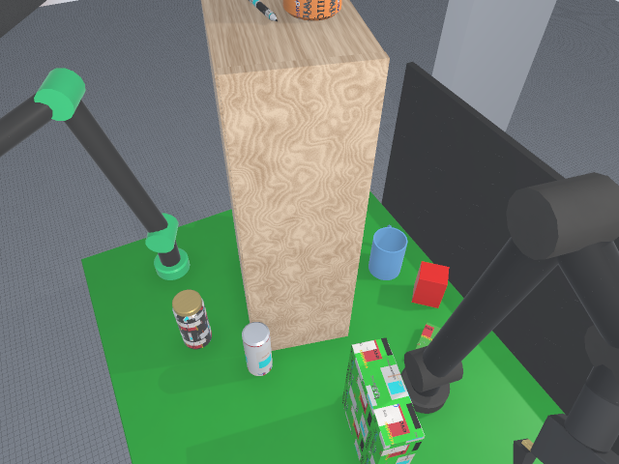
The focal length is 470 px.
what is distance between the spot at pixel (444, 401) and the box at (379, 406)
27.1 cm.
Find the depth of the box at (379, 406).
71.3 cm.
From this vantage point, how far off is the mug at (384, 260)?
110.3 cm.
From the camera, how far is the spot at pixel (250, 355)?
92.0 cm.
